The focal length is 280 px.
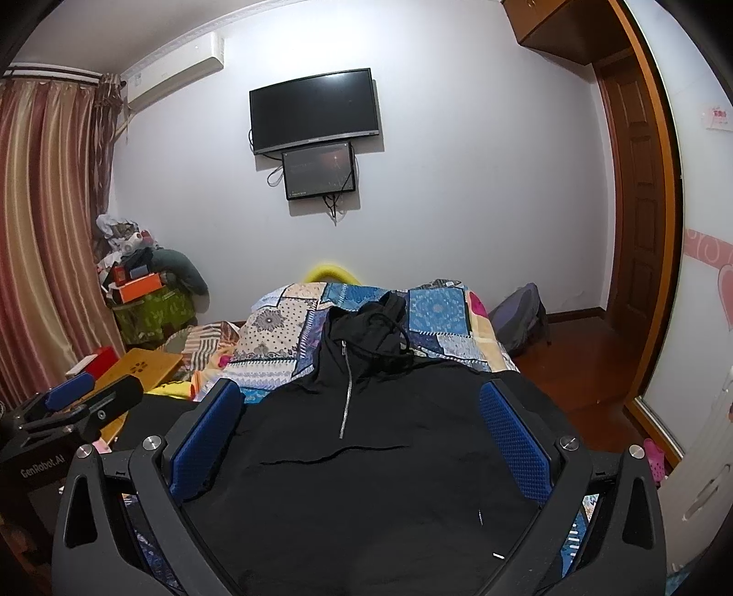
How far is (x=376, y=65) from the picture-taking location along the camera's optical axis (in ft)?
3.98

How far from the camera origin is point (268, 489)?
0.30 m

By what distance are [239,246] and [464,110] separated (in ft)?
5.29

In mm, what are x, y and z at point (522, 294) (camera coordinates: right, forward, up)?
(937, 1416, 51)

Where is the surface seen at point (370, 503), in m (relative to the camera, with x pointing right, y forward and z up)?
(0.013, 0.249, -0.216)

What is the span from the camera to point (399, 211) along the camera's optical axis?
154.2 centimetres

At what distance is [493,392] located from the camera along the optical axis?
0.10 metres

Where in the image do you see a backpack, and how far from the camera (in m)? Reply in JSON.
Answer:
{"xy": [522, 321], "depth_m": 1.381}

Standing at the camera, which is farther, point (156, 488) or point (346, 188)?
point (346, 188)

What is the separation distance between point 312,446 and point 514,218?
1.70 metres

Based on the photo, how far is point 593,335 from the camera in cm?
147.2

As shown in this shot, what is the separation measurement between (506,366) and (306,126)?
1.48 meters

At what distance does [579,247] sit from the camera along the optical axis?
1533 mm

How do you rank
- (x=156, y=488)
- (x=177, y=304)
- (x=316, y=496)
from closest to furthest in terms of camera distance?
(x=156, y=488), (x=316, y=496), (x=177, y=304)

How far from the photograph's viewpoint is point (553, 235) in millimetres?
1524

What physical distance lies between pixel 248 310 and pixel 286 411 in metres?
1.45

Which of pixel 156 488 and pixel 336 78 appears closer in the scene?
pixel 156 488

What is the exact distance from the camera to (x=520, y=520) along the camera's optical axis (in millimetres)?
188
